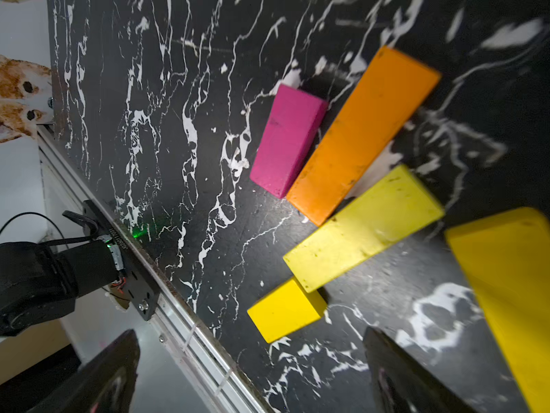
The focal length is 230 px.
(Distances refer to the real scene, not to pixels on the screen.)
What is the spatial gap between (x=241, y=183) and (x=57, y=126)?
1.313 feet

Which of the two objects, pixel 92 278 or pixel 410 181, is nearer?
pixel 410 181

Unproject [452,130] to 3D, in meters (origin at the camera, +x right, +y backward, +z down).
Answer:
(0.082, -0.117, -0.033)

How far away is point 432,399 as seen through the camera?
6.8cm

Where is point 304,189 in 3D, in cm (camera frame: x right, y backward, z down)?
(1.7, -14.7, -1.0)

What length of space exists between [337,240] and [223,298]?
0.462ft

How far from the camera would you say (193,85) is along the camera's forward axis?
19.0 centimetres

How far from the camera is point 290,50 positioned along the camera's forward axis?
14.6cm

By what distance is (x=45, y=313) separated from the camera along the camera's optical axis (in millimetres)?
229

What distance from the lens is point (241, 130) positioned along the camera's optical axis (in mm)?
175

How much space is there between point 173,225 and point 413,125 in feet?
0.739

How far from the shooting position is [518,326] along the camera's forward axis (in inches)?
4.26

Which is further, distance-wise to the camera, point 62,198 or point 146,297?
point 62,198

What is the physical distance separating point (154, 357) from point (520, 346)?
40.2 centimetres

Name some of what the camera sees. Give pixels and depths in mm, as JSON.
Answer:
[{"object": "black mounting plate", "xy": [140, 286], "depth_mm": 295}]

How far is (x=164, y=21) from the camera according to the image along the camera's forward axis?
0.191 meters

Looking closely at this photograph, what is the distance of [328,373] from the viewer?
0.181m

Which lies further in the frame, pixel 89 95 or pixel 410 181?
pixel 89 95
